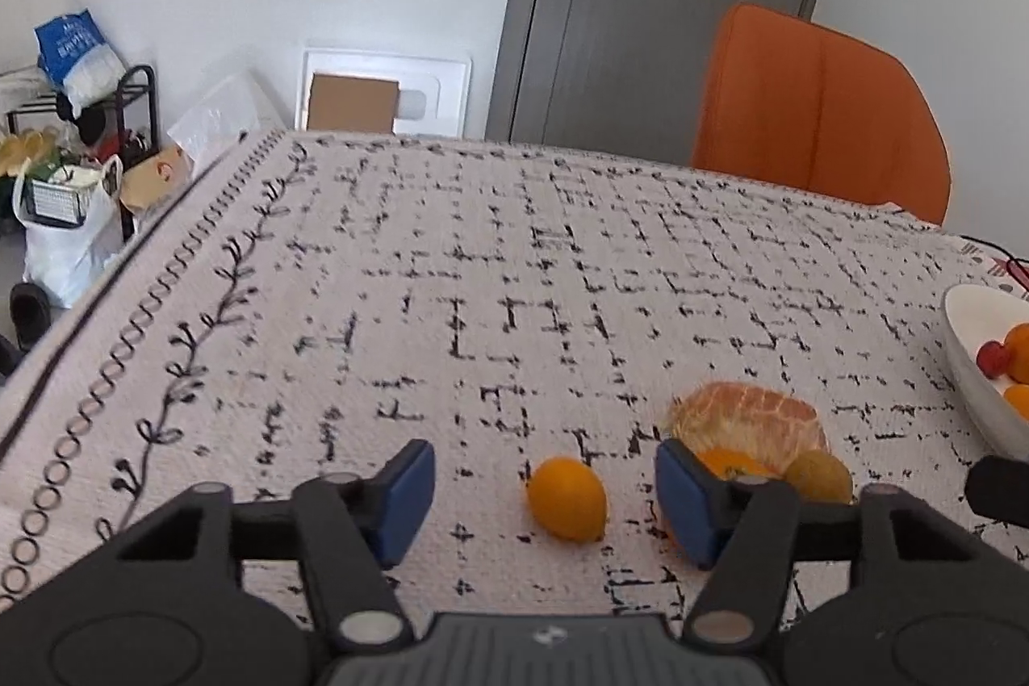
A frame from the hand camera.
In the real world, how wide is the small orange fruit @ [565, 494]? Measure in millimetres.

Approx. 24 millimetres.

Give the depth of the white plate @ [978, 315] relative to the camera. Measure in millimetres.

Approx. 317 millimetres.

